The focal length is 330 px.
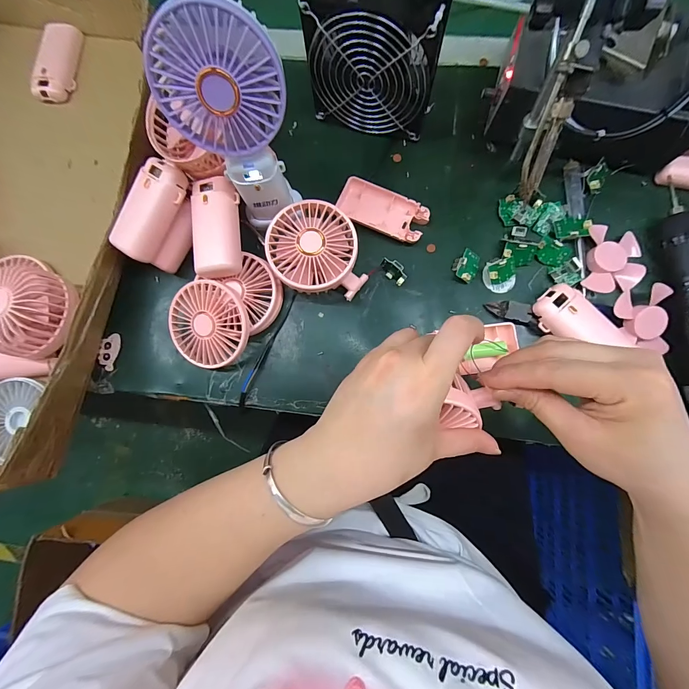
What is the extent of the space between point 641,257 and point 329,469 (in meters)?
0.379

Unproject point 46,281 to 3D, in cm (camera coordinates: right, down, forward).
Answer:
(-28.9, -6.1, 32.0)

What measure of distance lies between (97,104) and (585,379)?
79.3 centimetres

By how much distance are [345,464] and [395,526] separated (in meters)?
0.202

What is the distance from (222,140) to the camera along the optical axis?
0.252 meters

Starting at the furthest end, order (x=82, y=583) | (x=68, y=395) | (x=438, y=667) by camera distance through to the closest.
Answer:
(x=68, y=395) > (x=82, y=583) > (x=438, y=667)

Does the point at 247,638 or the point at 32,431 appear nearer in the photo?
the point at 247,638

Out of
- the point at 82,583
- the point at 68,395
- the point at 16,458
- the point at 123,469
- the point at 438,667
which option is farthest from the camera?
the point at 123,469

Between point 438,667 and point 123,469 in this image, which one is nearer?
point 438,667

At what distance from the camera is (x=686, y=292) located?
1.004 ft

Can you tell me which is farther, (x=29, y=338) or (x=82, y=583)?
(x=29, y=338)

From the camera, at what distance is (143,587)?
214 millimetres

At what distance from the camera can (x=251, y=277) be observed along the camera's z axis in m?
0.346

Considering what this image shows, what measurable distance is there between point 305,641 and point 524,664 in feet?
0.417

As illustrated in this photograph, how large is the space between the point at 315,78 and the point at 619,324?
380 mm

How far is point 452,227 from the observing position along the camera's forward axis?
1.158ft

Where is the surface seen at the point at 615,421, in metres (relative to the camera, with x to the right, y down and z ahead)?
(0.157, 0.045, 0.191)

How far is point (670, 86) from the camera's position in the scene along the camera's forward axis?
0.282 metres

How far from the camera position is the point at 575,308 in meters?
0.311

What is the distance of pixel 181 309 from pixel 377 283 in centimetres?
20.5

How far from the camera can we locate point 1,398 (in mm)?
341

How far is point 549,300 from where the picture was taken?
317 millimetres

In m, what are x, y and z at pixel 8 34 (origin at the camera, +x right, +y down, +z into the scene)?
(-0.441, -0.406, 0.431)
